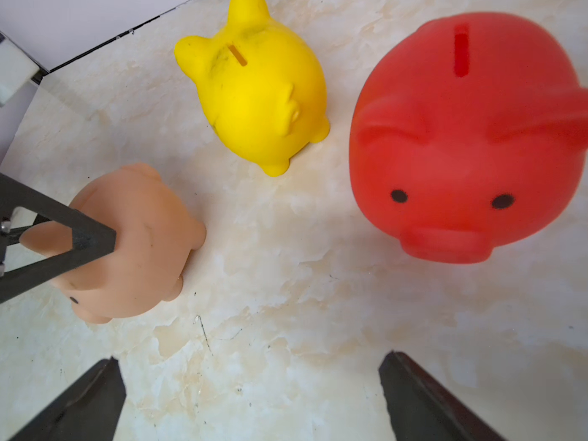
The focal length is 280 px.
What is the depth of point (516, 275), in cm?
17.0
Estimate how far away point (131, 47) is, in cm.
53.1
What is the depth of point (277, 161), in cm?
24.8
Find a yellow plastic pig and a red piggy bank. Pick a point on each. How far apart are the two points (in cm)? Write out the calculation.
Yellow plastic pig: pixel (252, 68), depth ≈ 19.8 cm
Red piggy bank: pixel (478, 119), depth ≈ 11.3 cm
Gap across the image ≈ 10.7 cm
Depth gap = 19.8 − 11.3 = 8.5 cm
Distance = √(gap across the image² + depth gap²) = √(10.7² + 8.5²) = 13.7 cm
